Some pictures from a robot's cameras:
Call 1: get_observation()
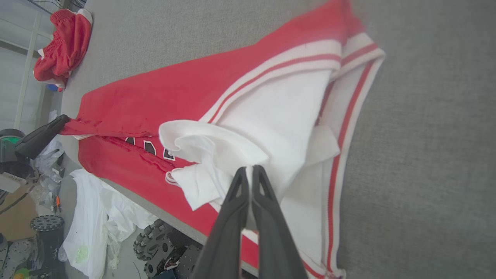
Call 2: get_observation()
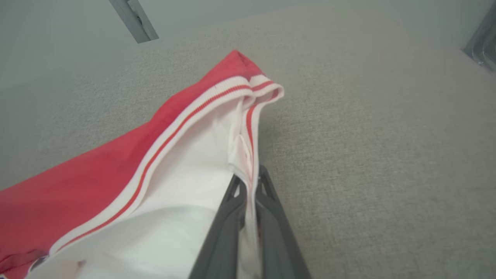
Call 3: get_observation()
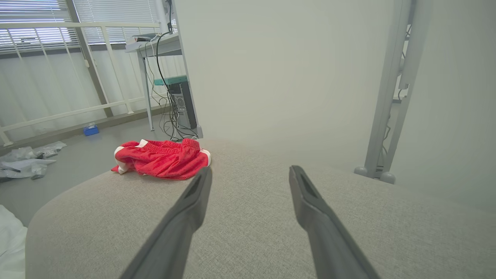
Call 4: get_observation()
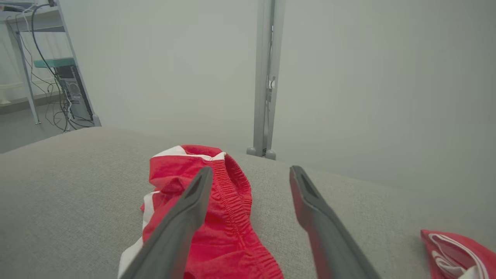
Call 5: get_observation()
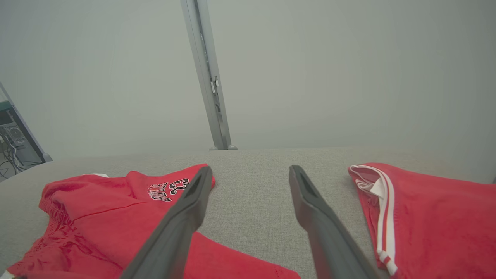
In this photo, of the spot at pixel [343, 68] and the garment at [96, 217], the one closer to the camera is the garment at [96, 217].
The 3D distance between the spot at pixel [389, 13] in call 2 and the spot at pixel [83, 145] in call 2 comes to 0.369 meters.
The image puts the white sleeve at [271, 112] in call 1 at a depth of 0.120 meters.
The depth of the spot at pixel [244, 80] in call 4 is 0.639 meters.
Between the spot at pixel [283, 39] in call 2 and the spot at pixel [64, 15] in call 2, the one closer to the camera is the spot at pixel [283, 39] in call 2.
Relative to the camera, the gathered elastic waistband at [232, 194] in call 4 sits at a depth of 0.192 meters.
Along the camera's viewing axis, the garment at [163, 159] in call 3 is 0.408 meters out.
